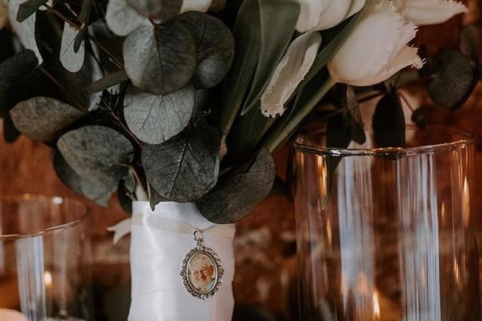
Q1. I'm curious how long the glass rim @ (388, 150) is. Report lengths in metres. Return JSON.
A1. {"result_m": 0.097}

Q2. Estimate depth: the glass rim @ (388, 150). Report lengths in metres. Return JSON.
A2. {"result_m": 0.670}

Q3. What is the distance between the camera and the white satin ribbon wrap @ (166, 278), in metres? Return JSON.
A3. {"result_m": 0.669}

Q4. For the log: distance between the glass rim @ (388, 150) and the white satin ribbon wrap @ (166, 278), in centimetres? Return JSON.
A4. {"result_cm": 13.4}

